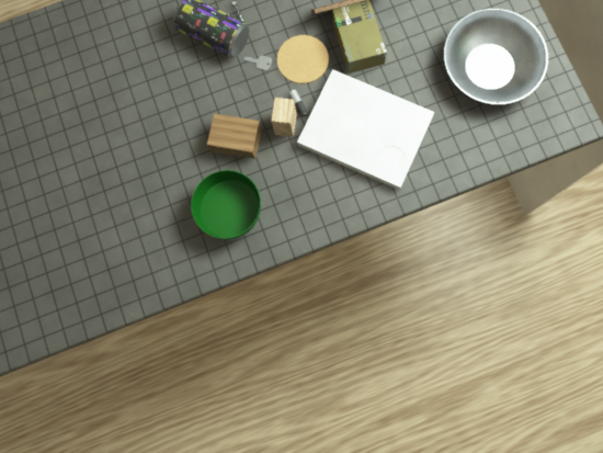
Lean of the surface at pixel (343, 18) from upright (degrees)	90
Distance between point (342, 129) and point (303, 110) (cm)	8.0
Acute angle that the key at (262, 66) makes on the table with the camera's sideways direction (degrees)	17
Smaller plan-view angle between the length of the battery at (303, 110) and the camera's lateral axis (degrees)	62
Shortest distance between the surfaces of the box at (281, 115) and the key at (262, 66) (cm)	8.3
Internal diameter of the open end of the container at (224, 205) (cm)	11.3
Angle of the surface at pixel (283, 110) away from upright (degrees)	90
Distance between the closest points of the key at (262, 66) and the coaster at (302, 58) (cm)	0.9
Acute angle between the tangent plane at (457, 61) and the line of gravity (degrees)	58
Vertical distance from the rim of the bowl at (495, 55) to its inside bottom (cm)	4.6
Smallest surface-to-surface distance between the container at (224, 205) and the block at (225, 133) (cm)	3.9
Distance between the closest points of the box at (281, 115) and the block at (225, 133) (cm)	2.5
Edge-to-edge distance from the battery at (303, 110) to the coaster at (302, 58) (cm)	1.6
